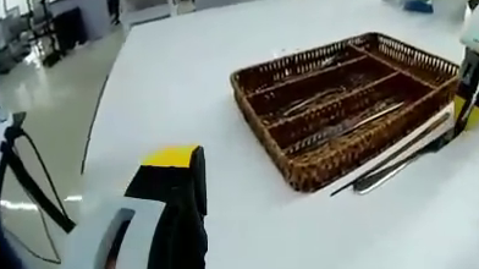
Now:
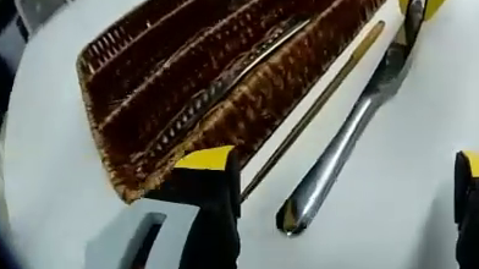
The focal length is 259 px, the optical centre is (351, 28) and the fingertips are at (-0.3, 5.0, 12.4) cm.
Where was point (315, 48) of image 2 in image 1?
[407, 121]
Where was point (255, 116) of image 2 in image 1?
[364, 148]
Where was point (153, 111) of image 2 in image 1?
[295, 128]
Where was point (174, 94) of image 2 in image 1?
[314, 123]
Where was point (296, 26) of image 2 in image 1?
[395, 104]
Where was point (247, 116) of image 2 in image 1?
[359, 147]
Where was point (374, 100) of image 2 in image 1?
[431, 155]
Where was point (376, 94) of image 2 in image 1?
[433, 149]
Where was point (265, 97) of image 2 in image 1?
[372, 140]
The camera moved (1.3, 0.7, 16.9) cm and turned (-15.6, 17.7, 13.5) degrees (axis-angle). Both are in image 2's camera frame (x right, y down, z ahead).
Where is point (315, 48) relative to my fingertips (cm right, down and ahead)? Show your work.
Match in image 1: (407, 121)
Lens distortion: too large to triangulate
Depth by eye ~ 20.7 cm
Right of the camera = (x - centre x) * depth / focal length = (315 - 351) * 20.7 / 259 = -2.9 cm
Down from the camera = (y - centre y) * depth / focal length = (48 - 28) * 20.7 / 259 = 1.6 cm
From the fingertips = (right, down, depth) - fingertips = (-2.9, 1.6, 20.7) - (-0.3, 5.0, 12.4) = (-2.6, -3.4, 8.3) cm
Between the fingers? no
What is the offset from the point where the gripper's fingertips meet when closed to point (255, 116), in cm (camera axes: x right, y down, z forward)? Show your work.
Match in image 1: (364, 148)
Lens distortion: too large to triangulate
Depth by eye ~ 15.8 cm
Right of the camera ~ -6.4 cm
Down from the camera ~ 5.9 cm
From the fingertips = (right, down, depth) - fingertips = (-6.4, 5.9, 15.8) - (-0.3, 5.0, 12.4) = (-6.1, 0.9, 3.4) cm
Between the fingers? no
